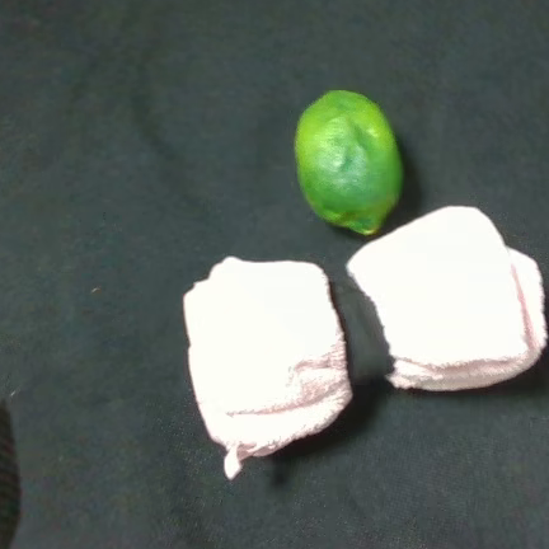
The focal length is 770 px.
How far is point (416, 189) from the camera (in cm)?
48.1
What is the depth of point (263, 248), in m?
0.467
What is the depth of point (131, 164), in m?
0.488
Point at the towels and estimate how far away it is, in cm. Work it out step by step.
Location: (445, 298)
Endpoints: (382, 329), (539, 269)
Apparent span = sqrt((539 - 382)**2 + (329 - 269)**2) = 168 px
True span ~ 8.9 cm
Distance = focal length * true span / apparent span = 770 * 8.9 / 168 = 40.8 cm
